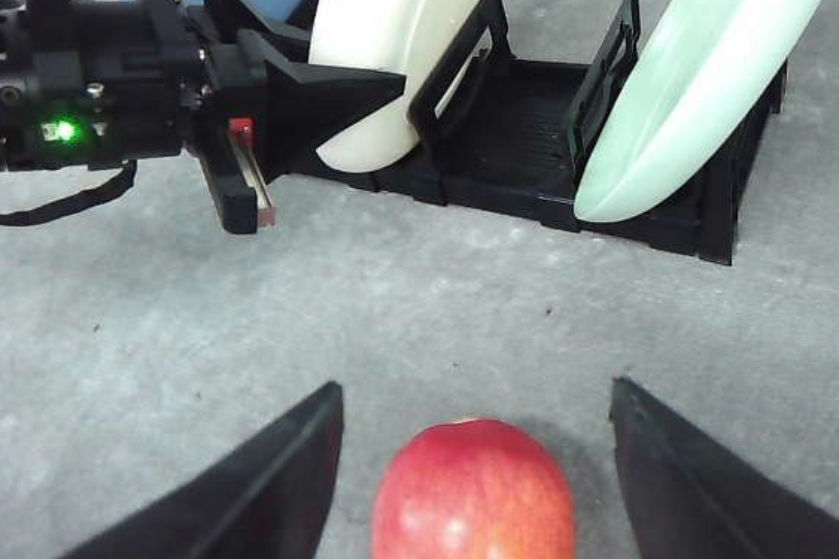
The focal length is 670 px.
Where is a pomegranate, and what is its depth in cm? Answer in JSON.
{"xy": [473, 510], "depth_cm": 23.0}
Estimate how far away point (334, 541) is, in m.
0.313
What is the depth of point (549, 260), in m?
0.368
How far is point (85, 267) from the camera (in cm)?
47.8
